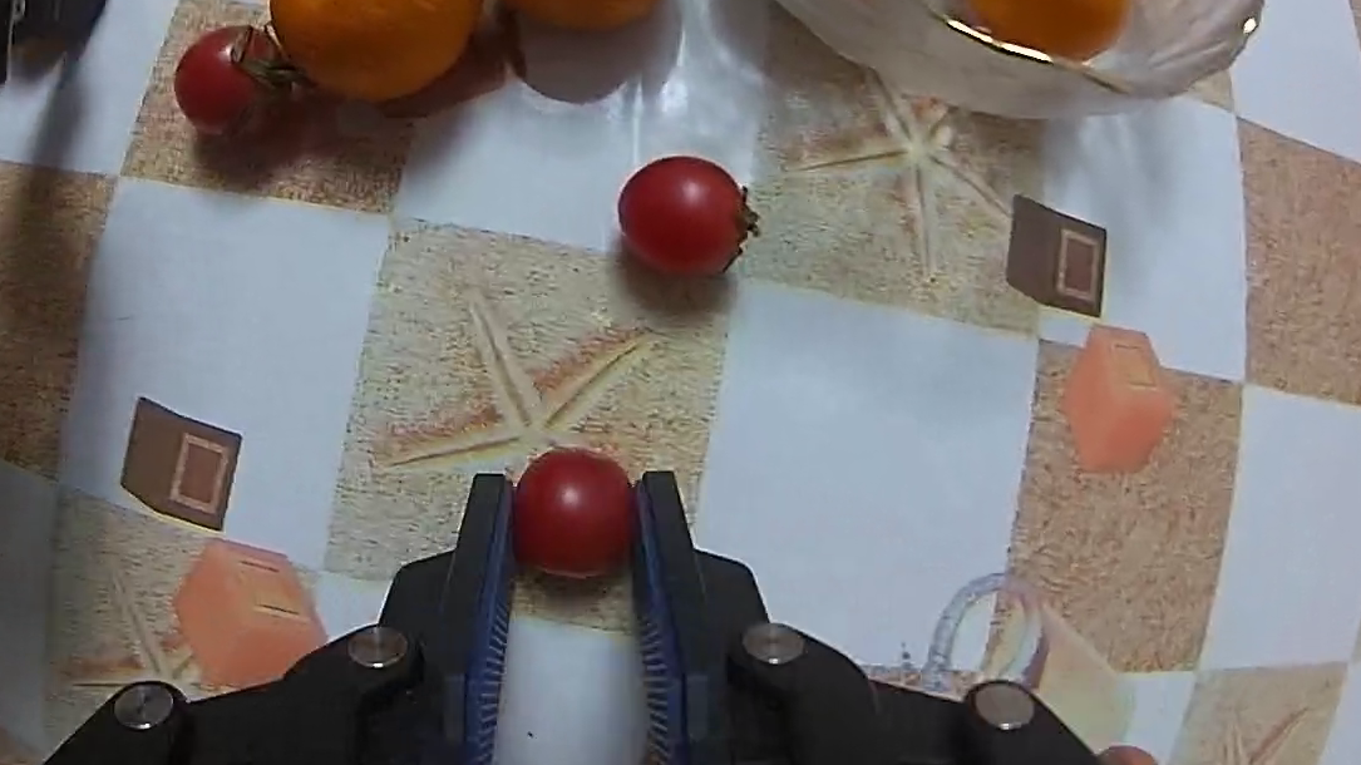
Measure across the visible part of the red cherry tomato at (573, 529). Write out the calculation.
Physical size ≈ 1.9 cm
Edge pixels: (573, 449), (573, 576)
Apparent size = 576 − 449 = 127 px
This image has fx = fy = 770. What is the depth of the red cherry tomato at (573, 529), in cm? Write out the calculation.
Depth = focal length × physical size ÷ apparent size = 770 × 1.9 ÷ 127 = 11.5 cm
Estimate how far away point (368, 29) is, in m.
0.113
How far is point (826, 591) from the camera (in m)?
0.125
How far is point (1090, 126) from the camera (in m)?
0.135
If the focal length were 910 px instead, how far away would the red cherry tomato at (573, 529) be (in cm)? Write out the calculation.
Depth = focal length × physical size ÷ apparent size = 910 × 1.9 ÷ 127 = 13.6 cm
